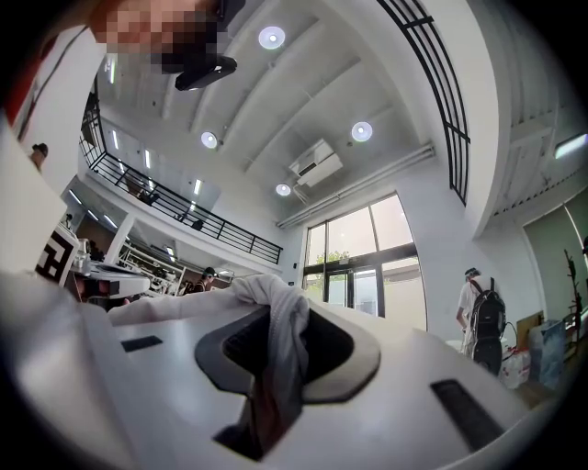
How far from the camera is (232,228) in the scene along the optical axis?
5.186 meters

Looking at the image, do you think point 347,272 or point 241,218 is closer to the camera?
point 347,272

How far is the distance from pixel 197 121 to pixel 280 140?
3.451 meters

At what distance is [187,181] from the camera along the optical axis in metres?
5.629

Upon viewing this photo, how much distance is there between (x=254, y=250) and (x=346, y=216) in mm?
3786

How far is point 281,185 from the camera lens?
4788 mm

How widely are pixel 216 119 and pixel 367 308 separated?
7783 millimetres

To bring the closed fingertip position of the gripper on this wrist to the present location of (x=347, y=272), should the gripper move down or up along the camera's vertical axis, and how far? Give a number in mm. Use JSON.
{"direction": "down", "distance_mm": 1095}

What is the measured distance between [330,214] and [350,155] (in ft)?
7.341

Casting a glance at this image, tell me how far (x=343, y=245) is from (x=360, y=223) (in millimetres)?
904

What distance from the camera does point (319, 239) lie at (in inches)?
205.75

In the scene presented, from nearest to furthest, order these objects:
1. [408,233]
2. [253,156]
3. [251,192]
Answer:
[408,233] → [253,156] → [251,192]

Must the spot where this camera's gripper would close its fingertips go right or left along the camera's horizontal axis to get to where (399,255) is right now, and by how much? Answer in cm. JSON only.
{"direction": "right", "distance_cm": 260.3}

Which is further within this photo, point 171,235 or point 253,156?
point 253,156

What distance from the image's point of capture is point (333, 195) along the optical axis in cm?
450.0

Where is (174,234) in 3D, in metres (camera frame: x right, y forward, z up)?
(-3.677, 3.472, -0.039)

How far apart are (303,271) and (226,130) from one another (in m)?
6.122

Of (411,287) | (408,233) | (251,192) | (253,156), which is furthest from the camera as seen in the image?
(251,192)

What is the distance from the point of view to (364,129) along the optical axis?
9.026ft

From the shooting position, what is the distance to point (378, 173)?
3514 mm

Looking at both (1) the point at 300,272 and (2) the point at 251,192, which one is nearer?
(1) the point at 300,272

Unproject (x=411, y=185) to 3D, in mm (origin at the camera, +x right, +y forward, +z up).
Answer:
(3241, 3045, 1313)

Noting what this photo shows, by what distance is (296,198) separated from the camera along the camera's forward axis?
6445mm

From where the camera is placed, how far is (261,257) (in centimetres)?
551.1

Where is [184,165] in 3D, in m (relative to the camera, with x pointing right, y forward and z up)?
(-4.939, 4.902, 3.050)

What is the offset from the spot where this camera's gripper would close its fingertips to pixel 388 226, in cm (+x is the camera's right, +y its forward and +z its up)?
(263.3, 331.8, 24.8)

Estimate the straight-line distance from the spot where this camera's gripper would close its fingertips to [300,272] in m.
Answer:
5.035
